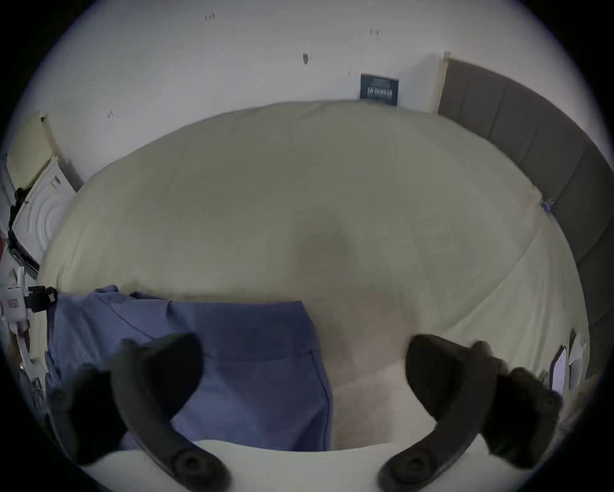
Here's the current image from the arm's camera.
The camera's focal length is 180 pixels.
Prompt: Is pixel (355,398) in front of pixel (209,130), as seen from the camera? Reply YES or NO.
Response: YES

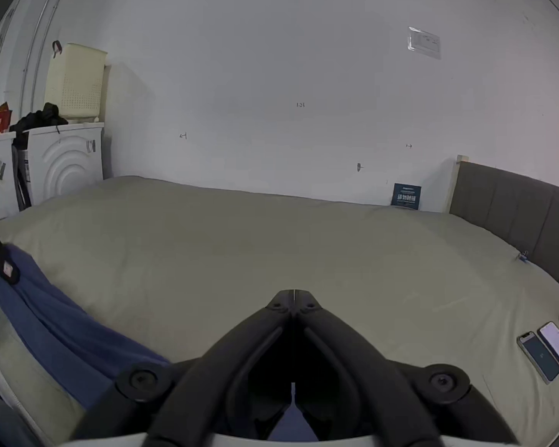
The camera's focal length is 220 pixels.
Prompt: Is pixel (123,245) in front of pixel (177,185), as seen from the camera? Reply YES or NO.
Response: YES

